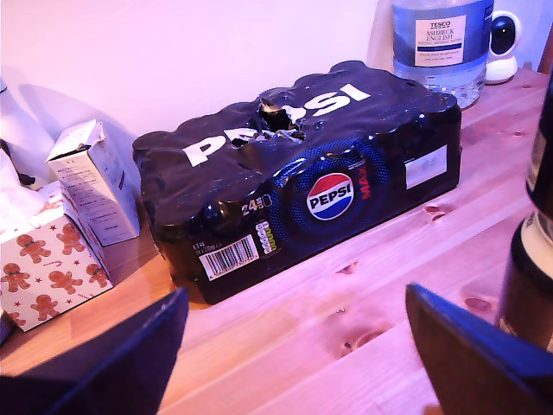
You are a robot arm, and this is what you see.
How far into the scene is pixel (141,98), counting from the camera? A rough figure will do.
Roughly 23 in from the viewpoint.
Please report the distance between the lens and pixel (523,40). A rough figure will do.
Depth: 30 in.
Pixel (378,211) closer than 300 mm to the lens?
No.
